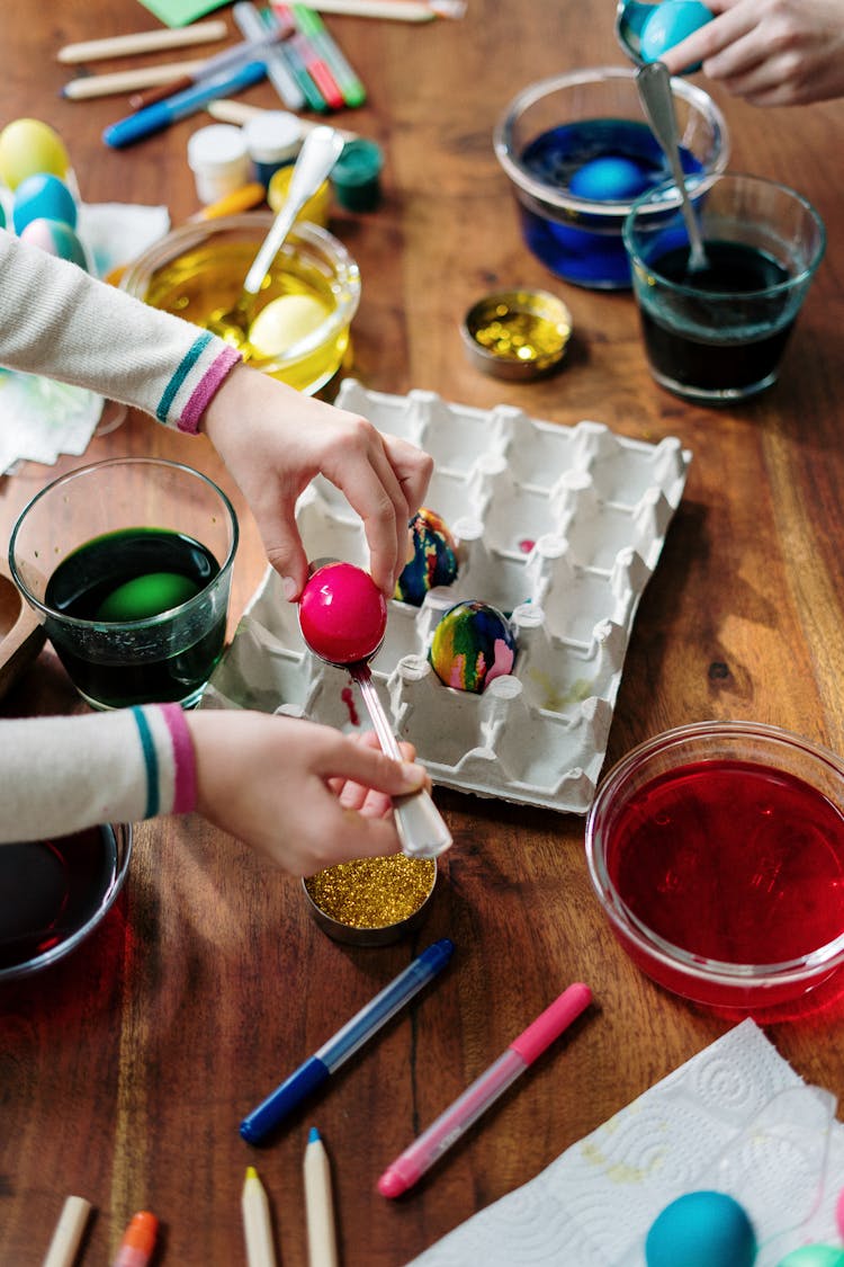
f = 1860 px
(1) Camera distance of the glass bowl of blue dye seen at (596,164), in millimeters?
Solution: 1157mm
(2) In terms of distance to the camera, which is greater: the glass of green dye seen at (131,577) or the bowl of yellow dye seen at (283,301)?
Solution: the bowl of yellow dye
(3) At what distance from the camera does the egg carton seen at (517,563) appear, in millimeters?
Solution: 993mm
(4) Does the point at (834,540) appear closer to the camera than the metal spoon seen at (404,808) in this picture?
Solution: no
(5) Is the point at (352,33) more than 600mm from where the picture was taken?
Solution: yes
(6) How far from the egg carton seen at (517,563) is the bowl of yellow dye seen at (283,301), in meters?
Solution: 0.236m
